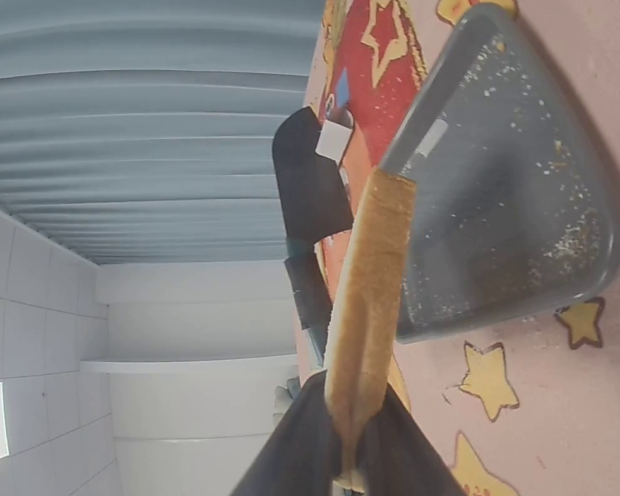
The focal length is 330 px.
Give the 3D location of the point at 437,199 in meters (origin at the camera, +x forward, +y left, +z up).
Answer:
(0.146, -0.060, 0.022)

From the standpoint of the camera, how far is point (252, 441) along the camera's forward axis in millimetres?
3978

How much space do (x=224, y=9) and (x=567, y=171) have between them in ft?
3.358

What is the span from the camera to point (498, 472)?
114 millimetres

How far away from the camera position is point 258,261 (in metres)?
4.159

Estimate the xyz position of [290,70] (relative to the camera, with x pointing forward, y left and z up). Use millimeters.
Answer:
(1009, 76, 589)

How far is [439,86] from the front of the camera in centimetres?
12.4

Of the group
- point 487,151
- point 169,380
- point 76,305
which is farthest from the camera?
point 169,380

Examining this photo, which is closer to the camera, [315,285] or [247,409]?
[315,285]

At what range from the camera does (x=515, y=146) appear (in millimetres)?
92

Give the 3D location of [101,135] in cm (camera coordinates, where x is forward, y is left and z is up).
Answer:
(130.7, 94.5, 47.2)

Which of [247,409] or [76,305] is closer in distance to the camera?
[76,305]

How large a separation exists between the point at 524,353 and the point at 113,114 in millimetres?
1485

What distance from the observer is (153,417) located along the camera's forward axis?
3884mm

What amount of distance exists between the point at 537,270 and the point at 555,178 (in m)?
0.030

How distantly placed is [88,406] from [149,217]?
2.620 m

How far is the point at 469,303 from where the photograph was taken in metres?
0.128

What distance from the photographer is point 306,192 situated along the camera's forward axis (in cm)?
31.3

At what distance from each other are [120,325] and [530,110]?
4.647m

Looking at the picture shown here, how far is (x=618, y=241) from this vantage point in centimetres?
6.0

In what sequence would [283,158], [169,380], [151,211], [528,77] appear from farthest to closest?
[169,380] → [151,211] → [283,158] → [528,77]

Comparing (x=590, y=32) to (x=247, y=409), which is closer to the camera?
(x=590, y=32)

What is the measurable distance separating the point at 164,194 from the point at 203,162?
21.01 inches
